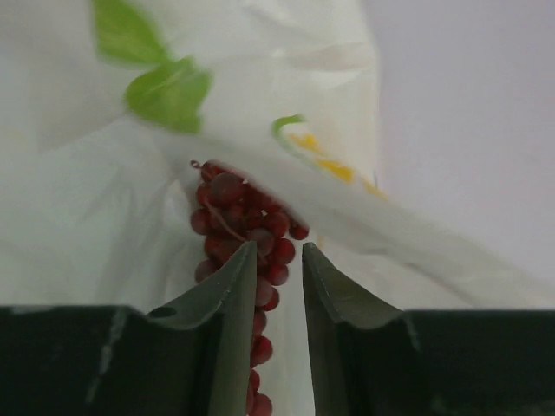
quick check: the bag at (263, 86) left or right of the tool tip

left

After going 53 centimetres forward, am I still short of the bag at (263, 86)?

no

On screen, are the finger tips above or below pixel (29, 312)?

above

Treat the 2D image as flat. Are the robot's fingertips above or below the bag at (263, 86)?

below

